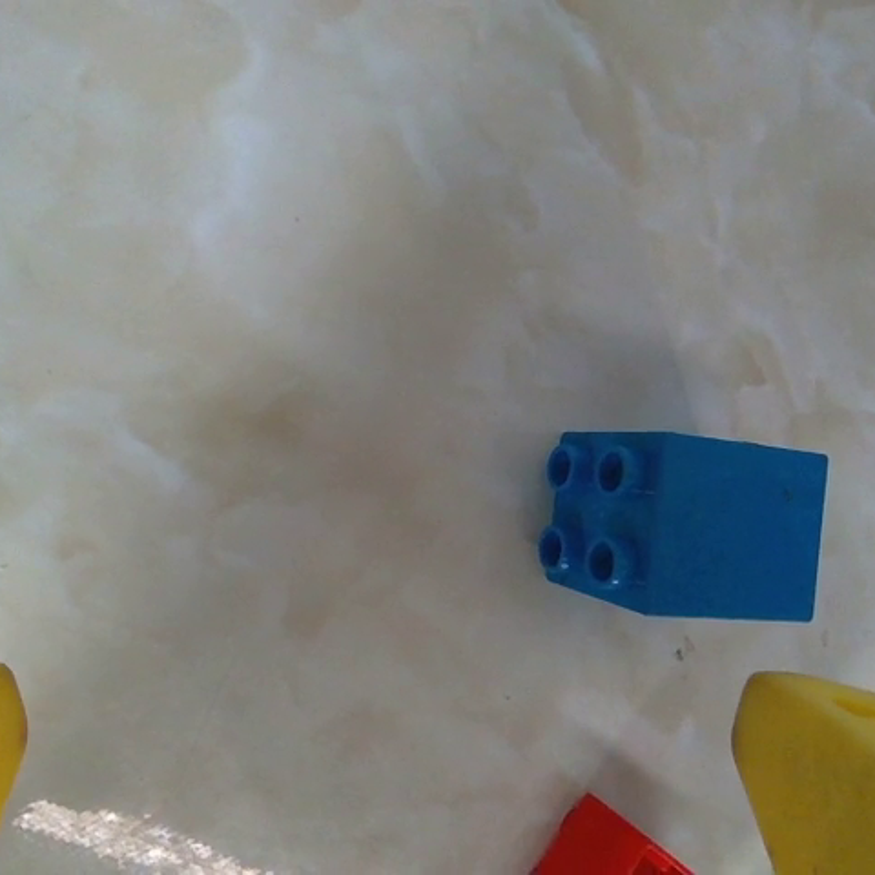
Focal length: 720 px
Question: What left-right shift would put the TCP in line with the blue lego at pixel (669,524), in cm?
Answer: right 5.0 centimeters

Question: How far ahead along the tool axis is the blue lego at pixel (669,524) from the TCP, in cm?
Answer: roughly 3.5 centimeters

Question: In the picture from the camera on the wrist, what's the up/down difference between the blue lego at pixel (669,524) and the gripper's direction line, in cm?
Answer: up 0.6 centimeters

